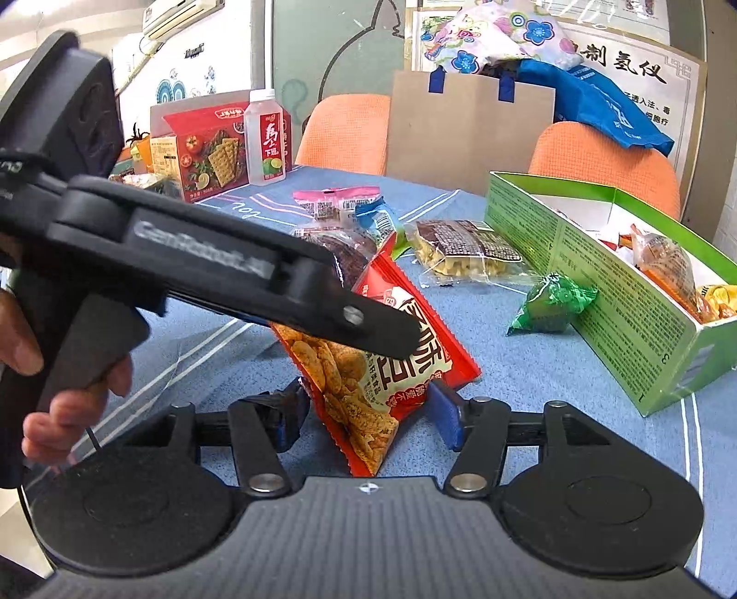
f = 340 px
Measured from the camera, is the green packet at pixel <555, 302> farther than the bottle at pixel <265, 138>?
no
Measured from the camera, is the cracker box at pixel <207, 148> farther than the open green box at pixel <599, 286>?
yes
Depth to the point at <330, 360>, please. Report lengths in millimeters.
141 mm
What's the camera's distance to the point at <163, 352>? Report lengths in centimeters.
19.8 cm
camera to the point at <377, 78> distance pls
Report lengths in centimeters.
106.1 cm
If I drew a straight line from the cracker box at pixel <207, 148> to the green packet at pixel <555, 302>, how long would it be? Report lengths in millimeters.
496 mm
